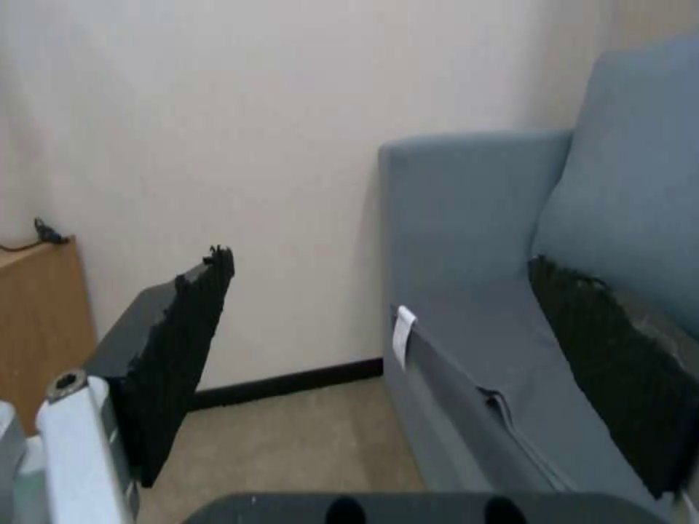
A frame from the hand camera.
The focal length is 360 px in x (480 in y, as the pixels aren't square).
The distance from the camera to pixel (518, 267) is 0.978 meters.
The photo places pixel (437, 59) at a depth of 1.043 meters.
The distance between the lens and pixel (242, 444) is 0.949 meters.
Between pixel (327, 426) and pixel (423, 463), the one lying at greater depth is pixel (327, 426).
